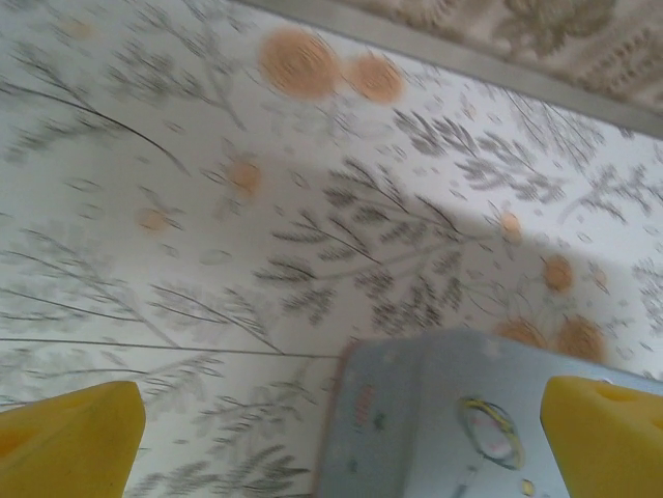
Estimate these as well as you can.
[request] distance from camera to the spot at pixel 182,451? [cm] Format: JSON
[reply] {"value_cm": 14.7}
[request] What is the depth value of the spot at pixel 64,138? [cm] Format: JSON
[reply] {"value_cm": 15.9}
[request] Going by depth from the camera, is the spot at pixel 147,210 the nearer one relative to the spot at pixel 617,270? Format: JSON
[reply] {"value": true}
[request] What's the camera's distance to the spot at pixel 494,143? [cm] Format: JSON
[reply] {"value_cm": 22.4}
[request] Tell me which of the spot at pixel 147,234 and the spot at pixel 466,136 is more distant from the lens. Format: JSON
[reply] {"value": "spot at pixel 466,136"}
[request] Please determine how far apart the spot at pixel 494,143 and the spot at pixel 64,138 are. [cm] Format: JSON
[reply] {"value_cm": 20.8}
